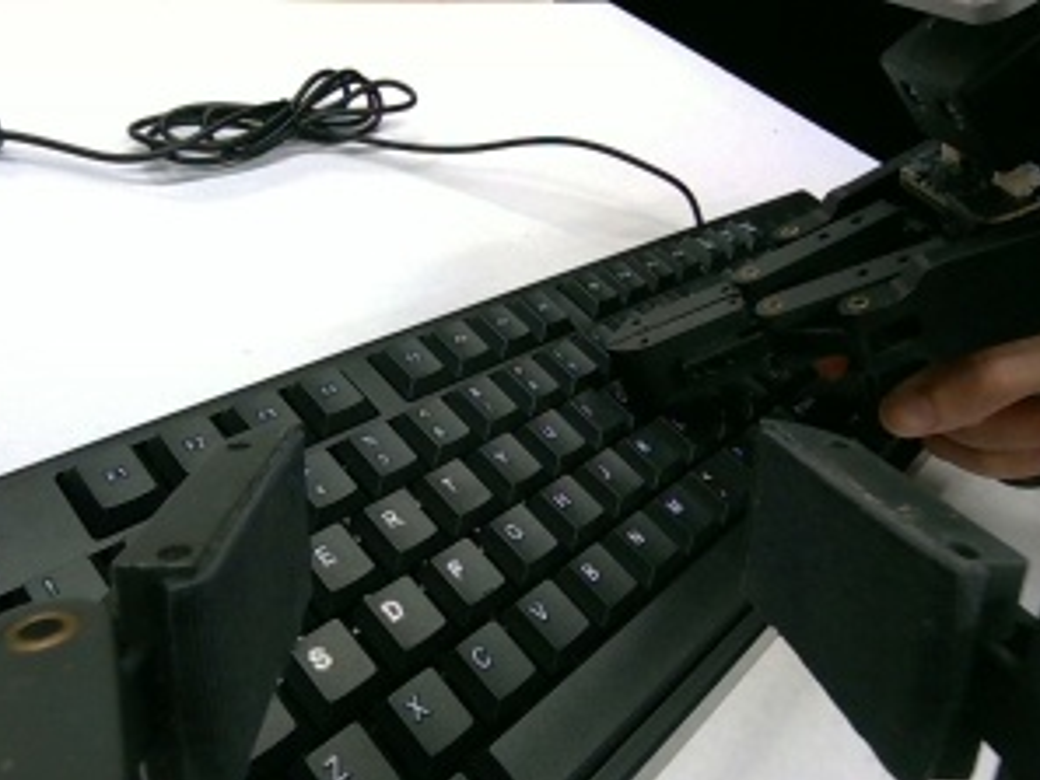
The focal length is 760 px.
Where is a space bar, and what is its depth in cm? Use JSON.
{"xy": [548, 750], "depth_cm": 15.0}
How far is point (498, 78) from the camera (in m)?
0.44
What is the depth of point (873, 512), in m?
0.08
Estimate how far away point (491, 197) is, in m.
0.34
